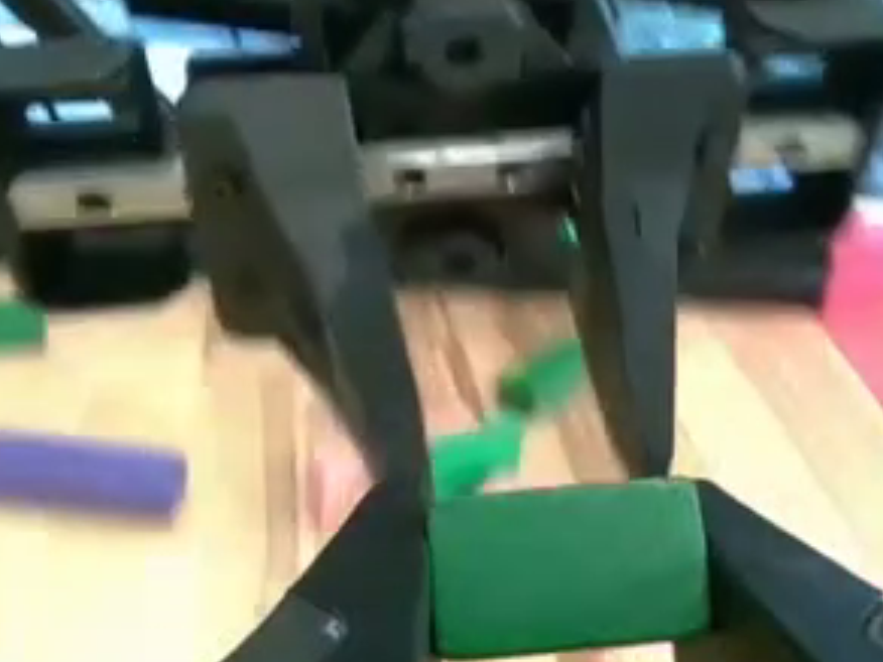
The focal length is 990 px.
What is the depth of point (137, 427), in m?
0.413
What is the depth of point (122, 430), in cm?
41.0
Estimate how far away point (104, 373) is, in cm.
44.0
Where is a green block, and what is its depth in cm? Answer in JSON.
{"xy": [566, 566], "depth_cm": 8.3}
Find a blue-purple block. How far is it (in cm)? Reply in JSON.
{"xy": [31, 470], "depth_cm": 36.2}
